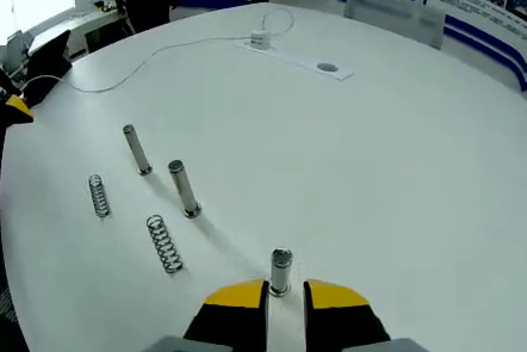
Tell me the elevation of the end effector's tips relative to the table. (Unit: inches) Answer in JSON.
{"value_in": 2.1}
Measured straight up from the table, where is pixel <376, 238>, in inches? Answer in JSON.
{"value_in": 0.0}
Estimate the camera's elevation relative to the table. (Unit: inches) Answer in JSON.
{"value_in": 7.2}
